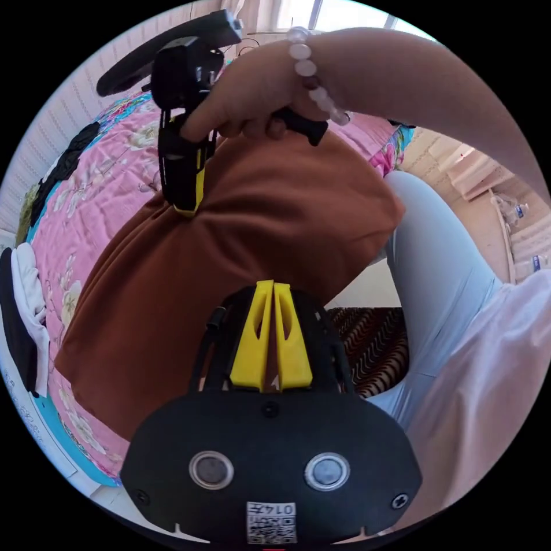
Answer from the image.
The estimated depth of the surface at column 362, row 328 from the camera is 0.401m.
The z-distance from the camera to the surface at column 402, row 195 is 0.267m.
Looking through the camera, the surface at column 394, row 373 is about 0.218m away.
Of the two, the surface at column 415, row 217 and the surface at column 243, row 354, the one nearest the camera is the surface at column 243, row 354.
